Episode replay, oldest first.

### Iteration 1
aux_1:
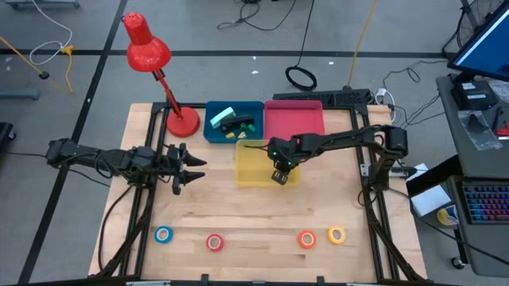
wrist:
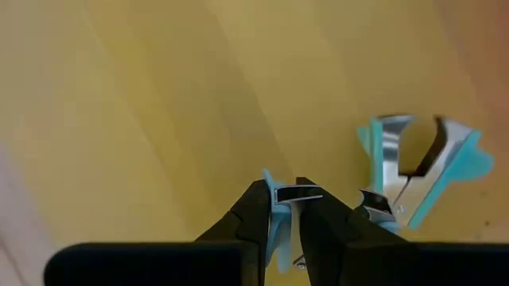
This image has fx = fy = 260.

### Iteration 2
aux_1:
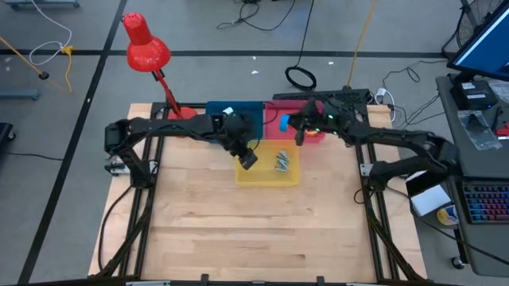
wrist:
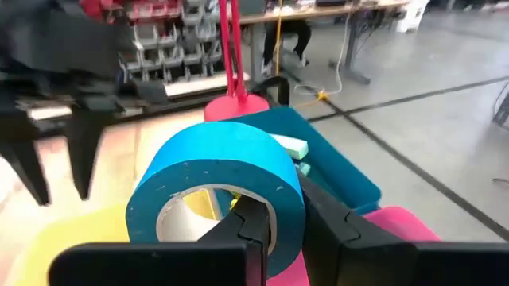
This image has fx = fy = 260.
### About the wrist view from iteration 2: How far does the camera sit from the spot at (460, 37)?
407.0 cm

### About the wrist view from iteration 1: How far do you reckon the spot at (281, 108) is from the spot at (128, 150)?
9.4 cm

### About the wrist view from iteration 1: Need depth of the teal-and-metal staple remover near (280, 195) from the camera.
9.5 cm

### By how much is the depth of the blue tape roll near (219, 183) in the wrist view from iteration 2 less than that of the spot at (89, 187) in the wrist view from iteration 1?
7.8 cm

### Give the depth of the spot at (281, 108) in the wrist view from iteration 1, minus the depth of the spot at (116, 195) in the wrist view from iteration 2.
-26.3 cm

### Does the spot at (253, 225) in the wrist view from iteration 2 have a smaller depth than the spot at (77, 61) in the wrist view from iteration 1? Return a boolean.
true

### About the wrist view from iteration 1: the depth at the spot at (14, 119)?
16.3 cm

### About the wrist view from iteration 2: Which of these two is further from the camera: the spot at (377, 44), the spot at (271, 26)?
the spot at (377, 44)

